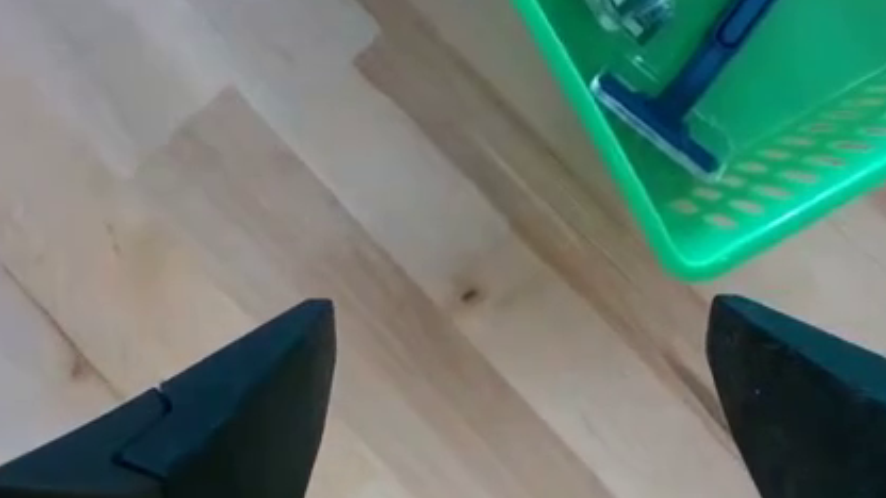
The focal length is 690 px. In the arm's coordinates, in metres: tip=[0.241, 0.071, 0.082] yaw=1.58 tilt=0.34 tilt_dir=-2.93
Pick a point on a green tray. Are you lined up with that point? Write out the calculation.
Green tray: at (816, 94)
Spot straight below the gripper: (536, 277)
Error right in the image ≈ 0.082 m
Error up in the image ≈ 0.054 m
Image right, in the arm's axes = (cos(yaw), sin(yaw)) = (cos(1.58), sin(1.58)) = (-0.009, 1.000)
Image up, in the arm's axes = (-sin(yaw), cos(yaw)) = (-1.000, -0.009)
Move = error right · image right + error up · image up = 0.082 · (-0.009, 1.000) + 0.054 · (-1.000, -0.009) = (-0.055, 0.082) m
Target = tip + move = (0.241, 0.071) + (-0.055, 0.082) = (0.186, 0.153) m
Length of the move = √((-0.055)² + 0.082²) = 0.099 m
Lined up (within 0.02 m)? 0.099 ≥ 0.02, so no
